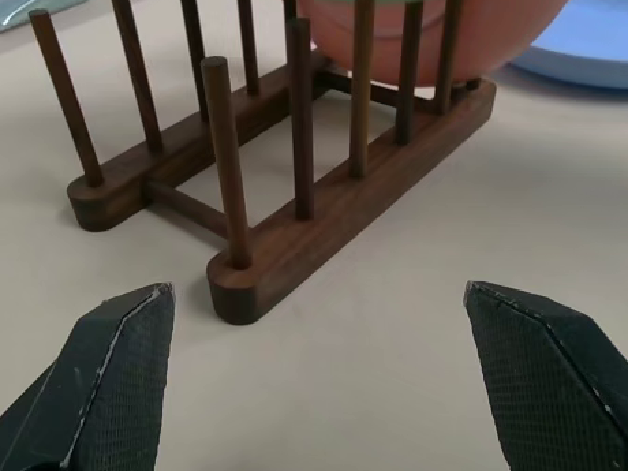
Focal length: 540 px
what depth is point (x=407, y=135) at 26.6 cm
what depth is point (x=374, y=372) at 18.1 cm
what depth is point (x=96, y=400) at 6.3 cm
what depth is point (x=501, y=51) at 28.4 cm
